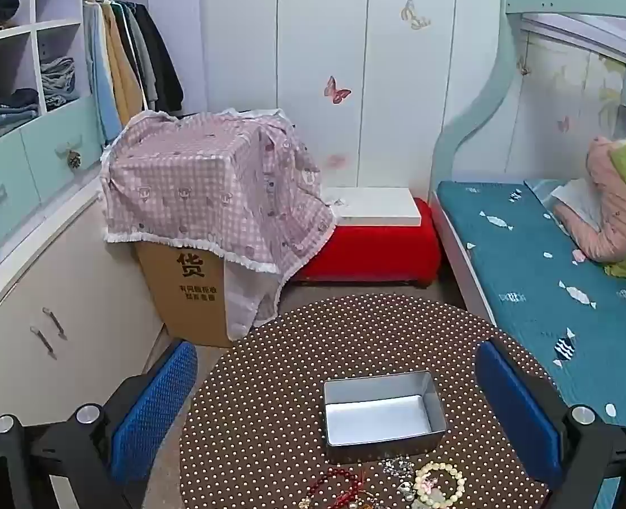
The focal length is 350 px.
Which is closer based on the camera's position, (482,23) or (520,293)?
(520,293)

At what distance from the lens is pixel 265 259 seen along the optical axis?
1012 millimetres

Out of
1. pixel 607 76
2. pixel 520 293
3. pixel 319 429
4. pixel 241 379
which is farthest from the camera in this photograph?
pixel 607 76

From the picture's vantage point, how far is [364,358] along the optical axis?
1.698 ft

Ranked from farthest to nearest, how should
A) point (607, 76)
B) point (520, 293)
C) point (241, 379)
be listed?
point (607, 76)
point (520, 293)
point (241, 379)

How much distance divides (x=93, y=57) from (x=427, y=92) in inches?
55.02

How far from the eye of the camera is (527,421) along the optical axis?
2.81 inches

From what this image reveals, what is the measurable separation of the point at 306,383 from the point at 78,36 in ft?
4.113

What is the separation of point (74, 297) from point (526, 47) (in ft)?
6.750

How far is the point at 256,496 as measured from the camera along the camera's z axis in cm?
34.3

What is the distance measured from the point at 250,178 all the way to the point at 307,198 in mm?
402

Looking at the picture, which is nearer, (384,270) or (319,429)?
(319,429)

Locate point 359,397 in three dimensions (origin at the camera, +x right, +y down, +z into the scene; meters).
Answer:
(0.061, 0.194, 0.441)

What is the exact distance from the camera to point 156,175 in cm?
95.7

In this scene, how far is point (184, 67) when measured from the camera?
1315mm

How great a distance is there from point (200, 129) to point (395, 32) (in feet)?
3.037

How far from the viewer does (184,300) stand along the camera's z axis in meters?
1.257

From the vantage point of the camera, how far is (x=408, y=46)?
129.1 cm

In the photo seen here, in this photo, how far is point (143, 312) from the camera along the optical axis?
122.3cm

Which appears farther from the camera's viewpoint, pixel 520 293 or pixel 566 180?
pixel 566 180

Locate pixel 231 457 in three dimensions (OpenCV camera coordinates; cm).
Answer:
(-10.9, 26.3, 38.6)

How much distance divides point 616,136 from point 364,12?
158.9 centimetres

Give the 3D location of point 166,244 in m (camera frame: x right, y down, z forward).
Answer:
(-0.496, -0.032, 1.102)
